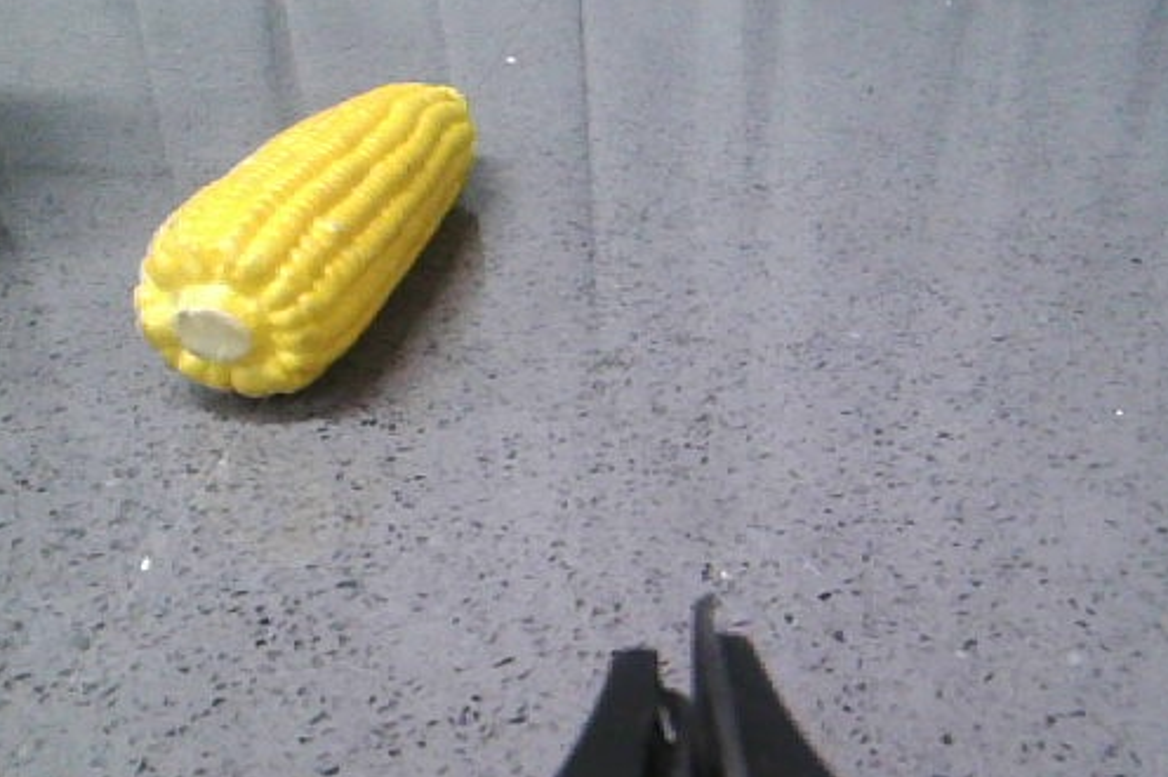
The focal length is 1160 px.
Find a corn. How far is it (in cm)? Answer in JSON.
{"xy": [276, 264], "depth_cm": 26.7}
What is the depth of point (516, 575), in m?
0.23
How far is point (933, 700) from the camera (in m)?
0.20
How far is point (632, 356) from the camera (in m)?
0.31
